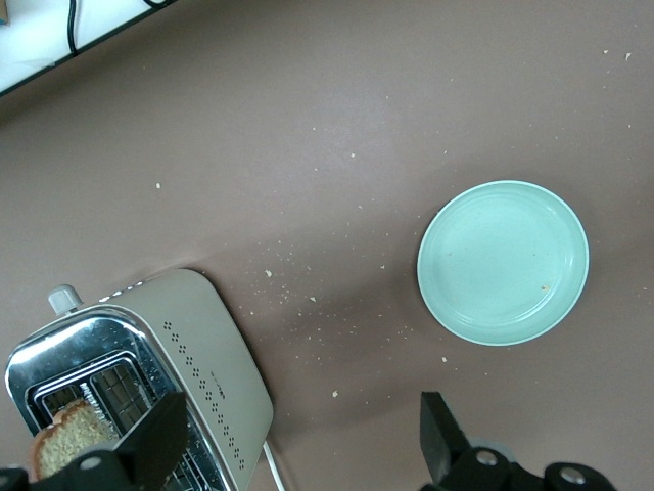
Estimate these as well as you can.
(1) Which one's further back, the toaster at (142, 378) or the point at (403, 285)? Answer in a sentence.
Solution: My answer is the point at (403, 285).
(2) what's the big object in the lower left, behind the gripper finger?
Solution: a toaster
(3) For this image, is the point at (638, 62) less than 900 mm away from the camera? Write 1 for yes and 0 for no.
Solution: 1
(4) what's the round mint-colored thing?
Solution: a plate
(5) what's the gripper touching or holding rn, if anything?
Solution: nothing clearly gripped; left finger overlaps the toaster and bread in view
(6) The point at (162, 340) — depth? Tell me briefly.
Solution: Close to 352 mm.
